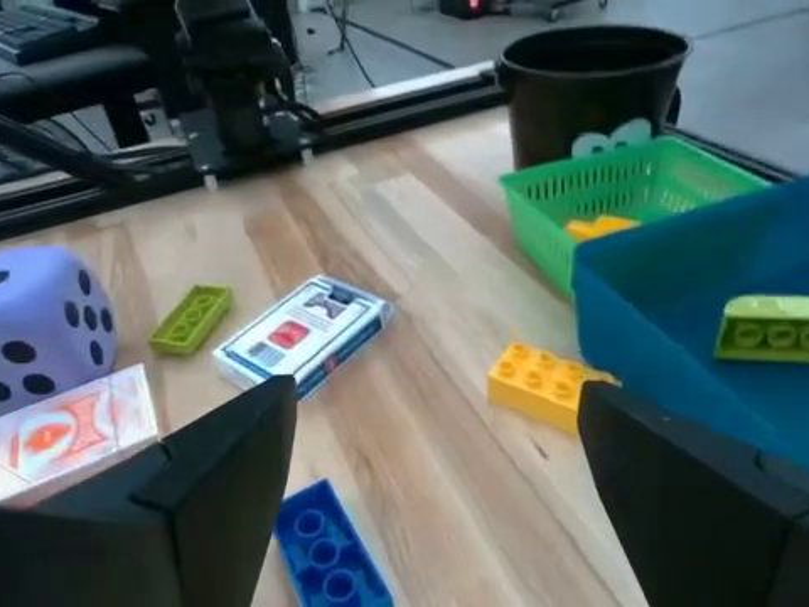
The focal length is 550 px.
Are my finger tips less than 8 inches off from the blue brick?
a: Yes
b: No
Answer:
a
